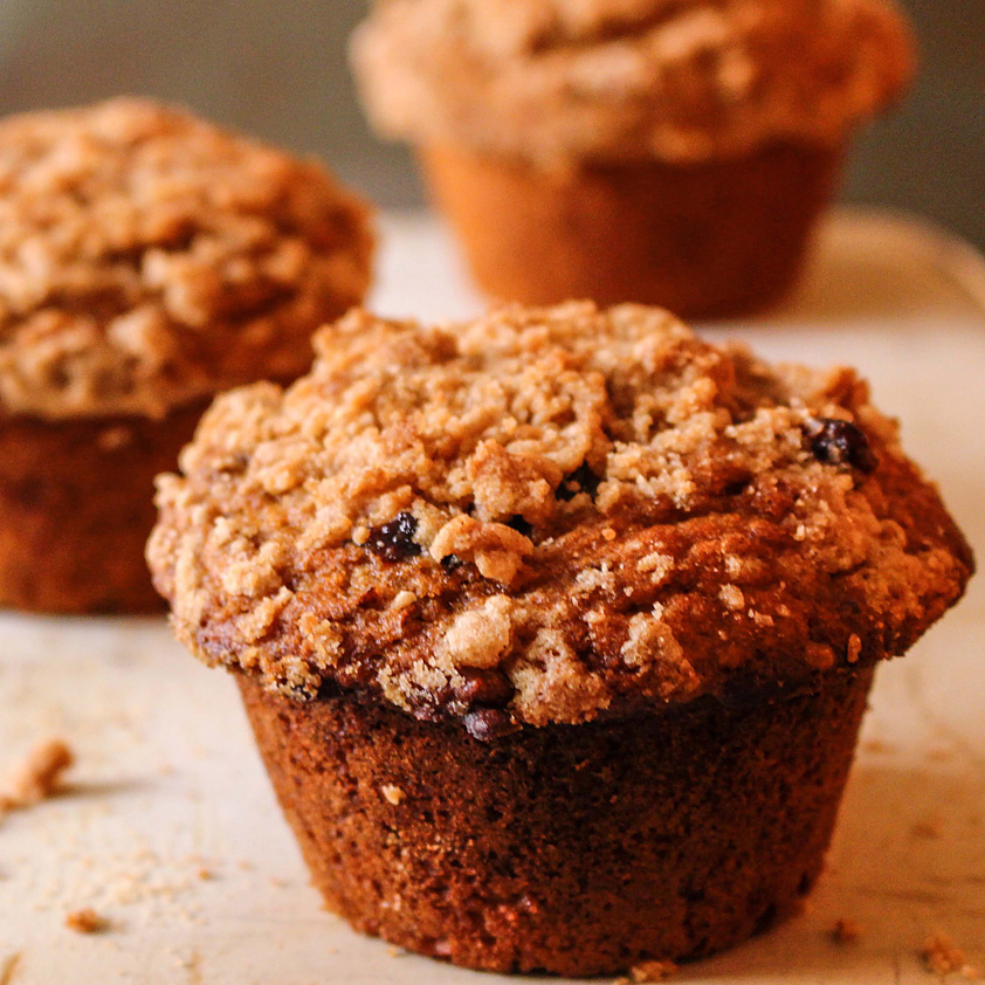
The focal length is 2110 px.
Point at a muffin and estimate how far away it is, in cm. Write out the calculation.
Pixel: (552, 625)
Edges: (155, 572), (903, 648)
Span in pixels = √((903 - 155)² + (648 - 572)²) = 752 px
Actual span ≈ 7.9 cm
Depth = focal length × actual span / span in pixels = 2110 × 7.9 / 752 = 22.2 cm
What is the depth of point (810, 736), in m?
0.224
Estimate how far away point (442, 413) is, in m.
0.229
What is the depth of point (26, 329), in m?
0.295
